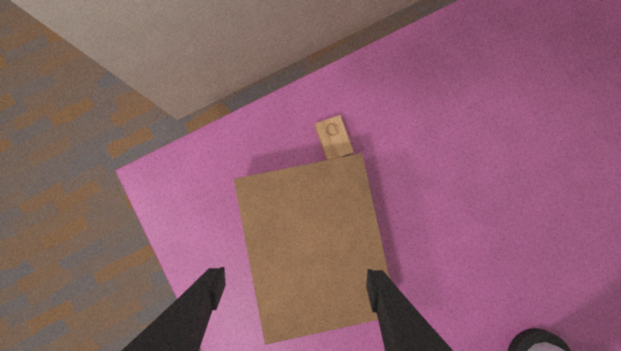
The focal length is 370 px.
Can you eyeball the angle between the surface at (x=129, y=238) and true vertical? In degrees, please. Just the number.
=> 90
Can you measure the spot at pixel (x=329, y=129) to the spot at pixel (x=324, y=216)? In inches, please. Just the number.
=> 5.7
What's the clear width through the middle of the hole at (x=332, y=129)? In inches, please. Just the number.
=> 0.8
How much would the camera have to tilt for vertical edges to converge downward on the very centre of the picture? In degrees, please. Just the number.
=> 5
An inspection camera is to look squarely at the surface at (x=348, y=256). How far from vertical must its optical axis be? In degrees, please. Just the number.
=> 0
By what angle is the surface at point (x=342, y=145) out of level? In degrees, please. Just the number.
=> 0
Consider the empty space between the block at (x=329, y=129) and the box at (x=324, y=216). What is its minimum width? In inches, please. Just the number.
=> 0.2
